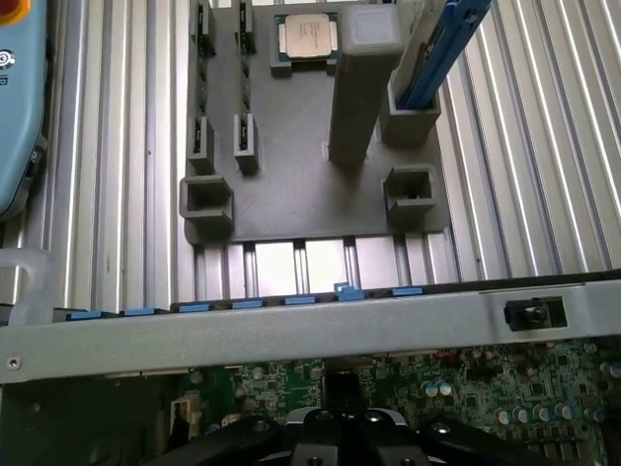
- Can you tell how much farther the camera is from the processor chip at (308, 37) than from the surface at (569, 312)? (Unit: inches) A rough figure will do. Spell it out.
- eight inches
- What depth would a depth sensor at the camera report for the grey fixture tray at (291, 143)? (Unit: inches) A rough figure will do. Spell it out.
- thirteen inches
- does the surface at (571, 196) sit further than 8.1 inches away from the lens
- yep
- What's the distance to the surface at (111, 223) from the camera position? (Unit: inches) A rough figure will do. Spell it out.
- twelve inches
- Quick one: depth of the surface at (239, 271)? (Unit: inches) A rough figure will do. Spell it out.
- twelve inches
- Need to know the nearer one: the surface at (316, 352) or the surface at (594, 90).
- the surface at (316, 352)
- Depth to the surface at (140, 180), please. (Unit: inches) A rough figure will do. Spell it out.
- thirteen inches
